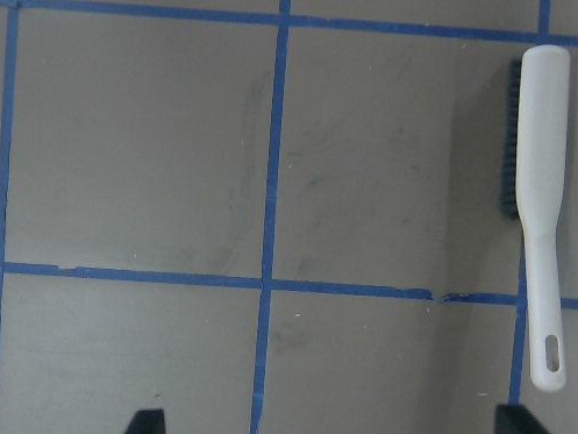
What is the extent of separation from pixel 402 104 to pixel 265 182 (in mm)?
144

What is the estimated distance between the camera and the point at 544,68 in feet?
1.431

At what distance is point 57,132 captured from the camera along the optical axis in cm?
48.8

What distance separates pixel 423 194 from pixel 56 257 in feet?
1.119

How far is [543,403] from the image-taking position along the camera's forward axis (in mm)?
500

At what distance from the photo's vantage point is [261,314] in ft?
1.624

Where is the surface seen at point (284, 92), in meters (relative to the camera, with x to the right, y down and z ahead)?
(-0.004, -0.113, 0.489)

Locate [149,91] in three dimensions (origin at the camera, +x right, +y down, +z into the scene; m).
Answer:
(-0.126, -0.114, 0.488)

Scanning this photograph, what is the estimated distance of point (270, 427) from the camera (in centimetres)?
49.8

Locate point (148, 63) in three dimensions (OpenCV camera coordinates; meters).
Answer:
(-0.127, -0.139, 0.487)

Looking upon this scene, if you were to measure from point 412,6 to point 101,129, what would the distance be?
302 millimetres

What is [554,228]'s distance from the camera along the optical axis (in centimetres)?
44.2

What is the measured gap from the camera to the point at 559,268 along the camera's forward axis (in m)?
0.497

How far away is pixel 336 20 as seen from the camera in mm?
486

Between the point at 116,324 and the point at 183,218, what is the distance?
0.115 m

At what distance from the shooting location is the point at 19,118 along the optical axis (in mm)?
487

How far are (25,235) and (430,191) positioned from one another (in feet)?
1.224

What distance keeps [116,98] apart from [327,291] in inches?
10.22
